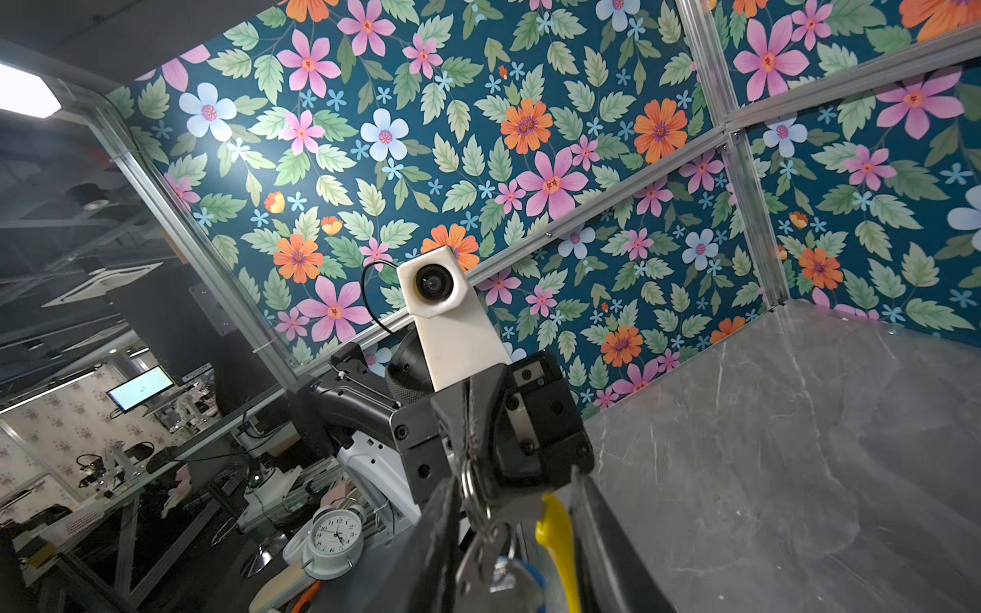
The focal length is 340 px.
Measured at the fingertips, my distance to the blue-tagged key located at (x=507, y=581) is 33 millimeters.
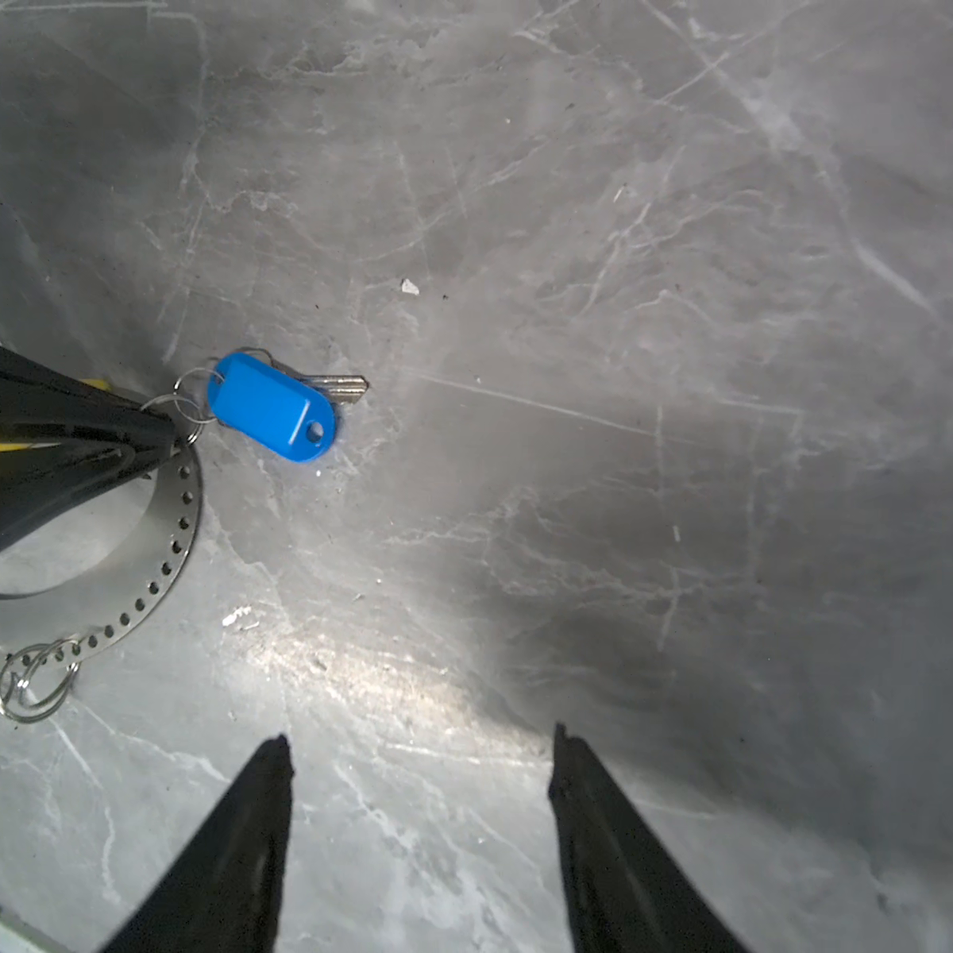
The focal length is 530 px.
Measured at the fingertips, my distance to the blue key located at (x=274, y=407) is 107 millimeters.
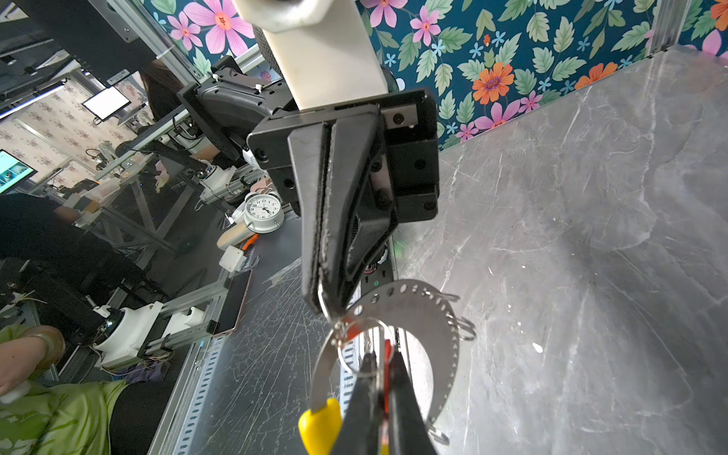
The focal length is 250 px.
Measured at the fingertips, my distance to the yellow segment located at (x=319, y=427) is 37 millimeters.
